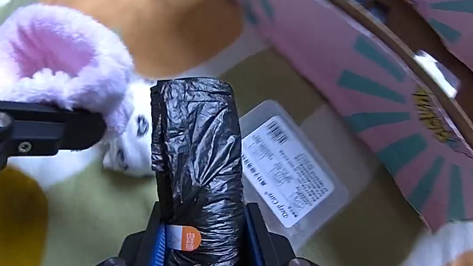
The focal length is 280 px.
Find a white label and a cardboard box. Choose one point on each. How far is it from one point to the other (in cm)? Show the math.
White label: pixel (282, 170), depth: about 17.6 cm
Cardboard box: pixel (400, 120), depth: about 15.8 cm
Difference in the image plane: about 8.9 cm
Depth difference = 17.6 - 15.8 = 1.8 cm
Total distance = sqrt(difference in the image plane^2 + depth difference^2) = sqrt(8.9^2 + 1.8^2) = 9.1 cm
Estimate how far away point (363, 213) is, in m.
0.192
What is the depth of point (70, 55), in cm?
10.6
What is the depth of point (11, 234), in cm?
16.1
